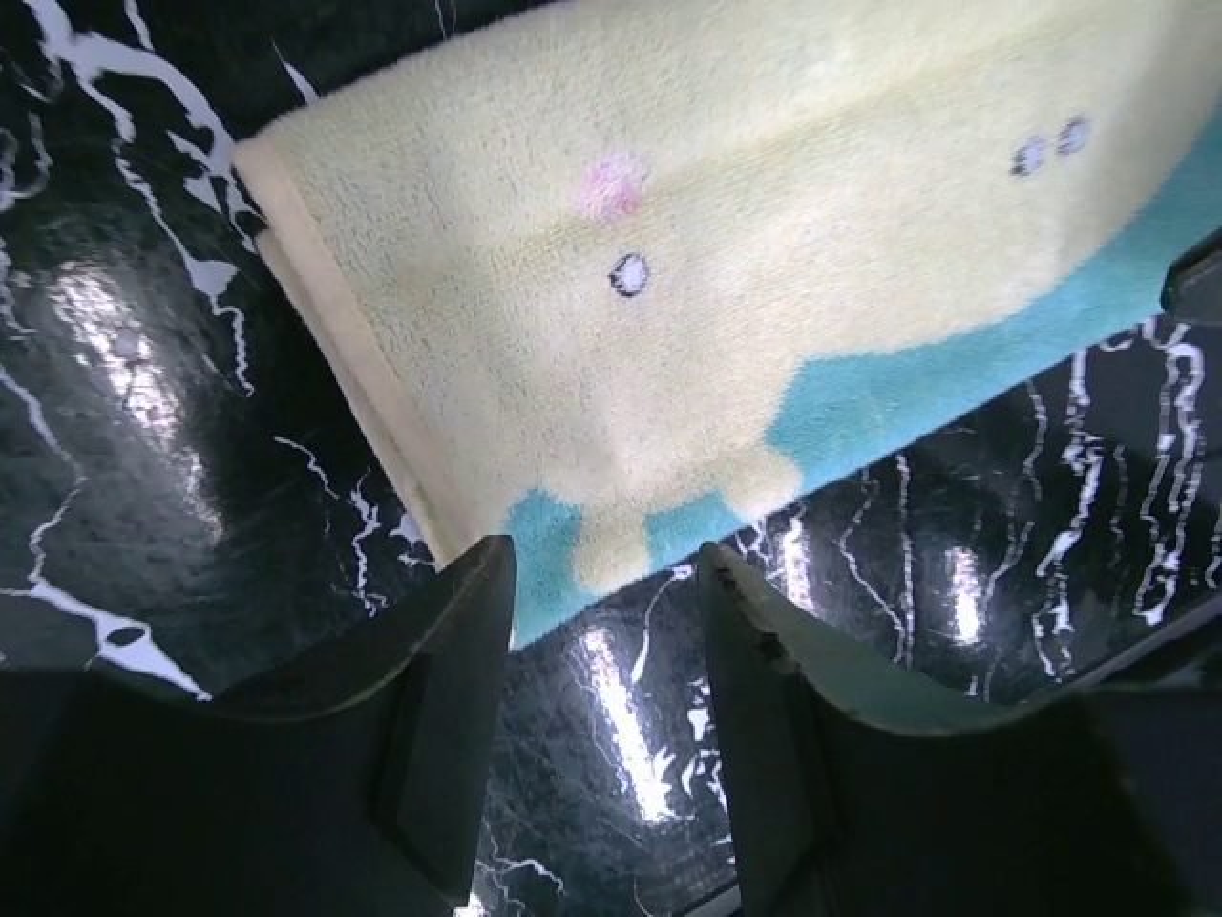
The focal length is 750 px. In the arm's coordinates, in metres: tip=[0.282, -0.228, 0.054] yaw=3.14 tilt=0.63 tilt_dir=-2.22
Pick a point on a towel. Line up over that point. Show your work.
Towel: at (634, 268)
Spot straight below the gripper: (565, 516)
Gap right in the image ≈ 0.017 m
Gap up in the image ≈ 0.054 m
Image right, in the arm's axes = (cos(yaw), sin(yaw)) = (cos(3.14), sin(3.14)) = (-1.000, 0.002)
Image up, in the arm's axes = (-sin(yaw), cos(yaw)) = (-0.002, -1.000)
Move = gap right × image right + gap up × image up = 0.017 × (-1.000, 0.002) + 0.054 × (-0.002, -1.000) = (-0.017, -0.054) m
Goal = tip + move = (0.282, -0.228) + (-0.017, -0.054) = (0.265, -0.282) m
Distance to move = √((-0.017)² + (-0.054)²) = 0.057 m
Already lined up (within 0.02 m)? 0.057 ≥ 0.02, so no
